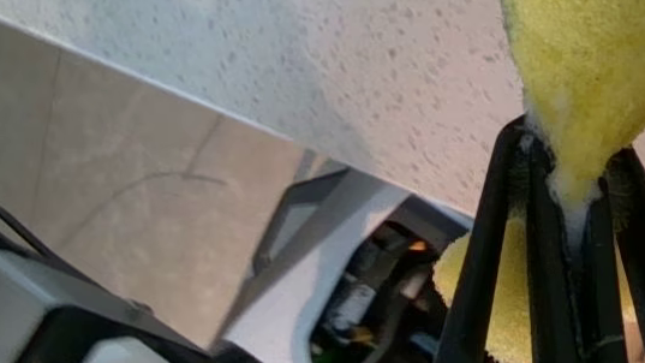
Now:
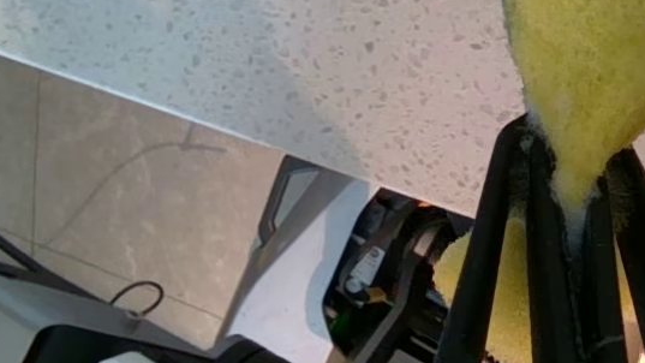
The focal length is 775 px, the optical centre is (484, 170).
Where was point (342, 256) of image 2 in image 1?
[332, 294]
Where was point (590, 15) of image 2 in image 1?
moved
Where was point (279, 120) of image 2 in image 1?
[302, 116]
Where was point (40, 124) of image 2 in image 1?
[46, 144]
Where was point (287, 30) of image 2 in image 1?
[319, 34]
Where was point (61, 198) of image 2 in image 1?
[58, 219]
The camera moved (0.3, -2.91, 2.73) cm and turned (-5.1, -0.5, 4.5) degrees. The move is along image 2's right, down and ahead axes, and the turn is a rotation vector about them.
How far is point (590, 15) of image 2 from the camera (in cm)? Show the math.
Match in image 1: it moved, so can't triangulate
Depth ≈ 10.7 cm
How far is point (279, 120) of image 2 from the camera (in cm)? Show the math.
Match in image 1: (302, 116)
Lens distortion: small
Corrected for the turn = (302, 116) rotated by (5.1, 0.5, -4.5) degrees = (301, 61)
Disparity in y = 61 - 120 = -59 px
Pixels from centre = 61 - 170 = -109 px
Depth = (focal length * move down - pixels from centre * move ahead) / disparity = (775 * (-2.91) - (-109) * 2.73) / (-59) = (-2255.25 - (-297.57)) / (-59) = -1957.68 / (-59) = 33.2 cm
